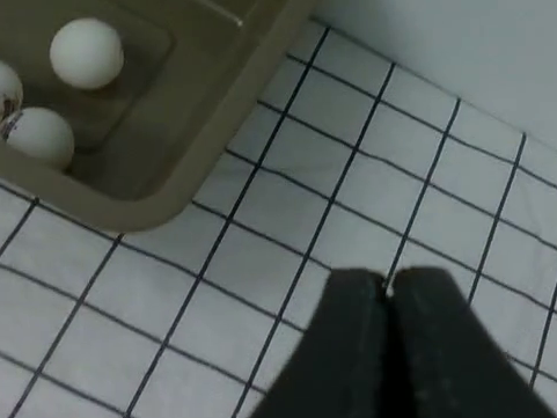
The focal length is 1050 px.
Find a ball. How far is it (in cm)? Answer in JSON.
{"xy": [86, 53], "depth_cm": 57.0}
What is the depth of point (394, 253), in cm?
60.8
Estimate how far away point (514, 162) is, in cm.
66.6
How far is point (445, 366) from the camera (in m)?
0.091
